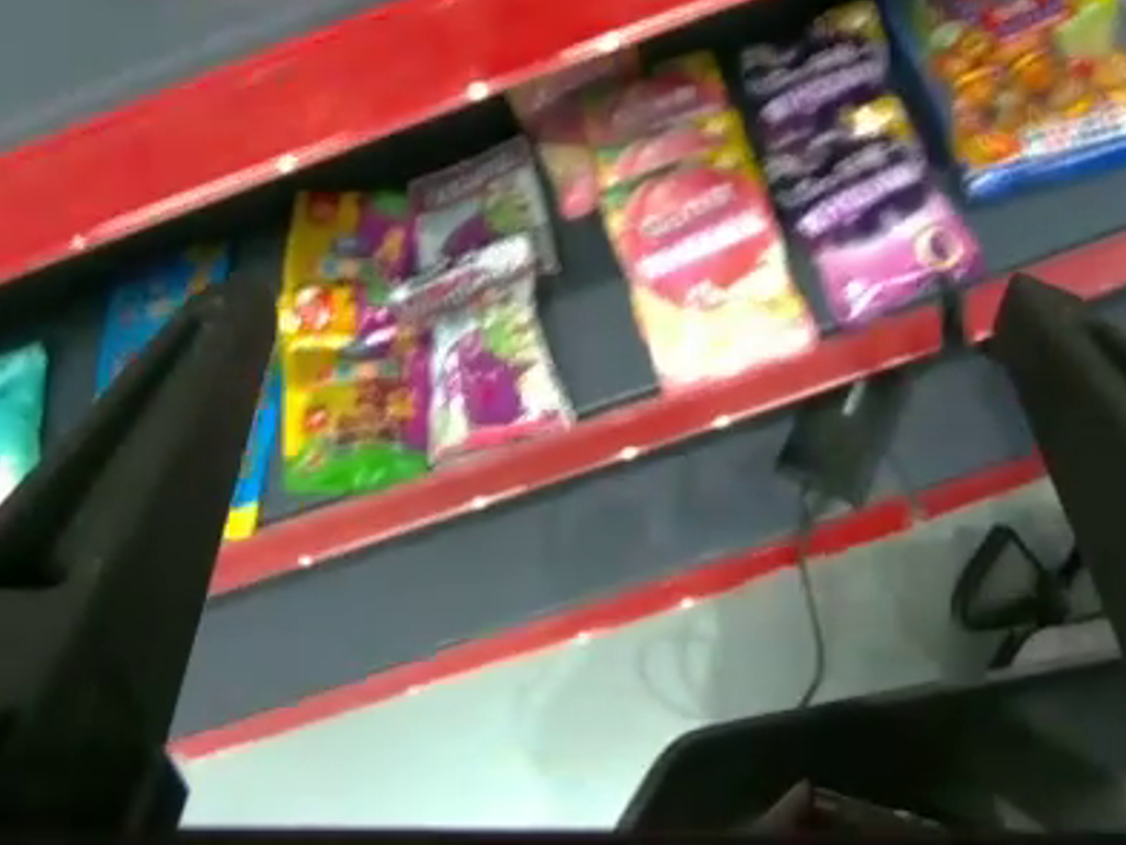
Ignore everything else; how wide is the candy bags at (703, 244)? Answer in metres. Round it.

0.12 m.

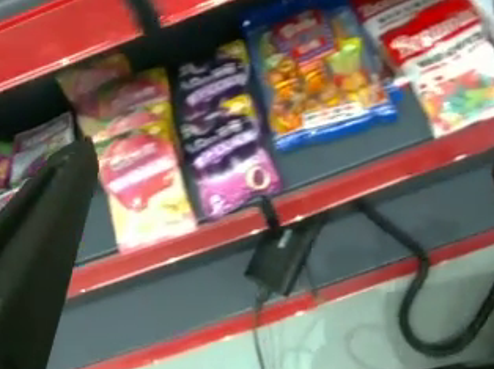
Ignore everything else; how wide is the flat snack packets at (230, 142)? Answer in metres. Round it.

0.12 m.

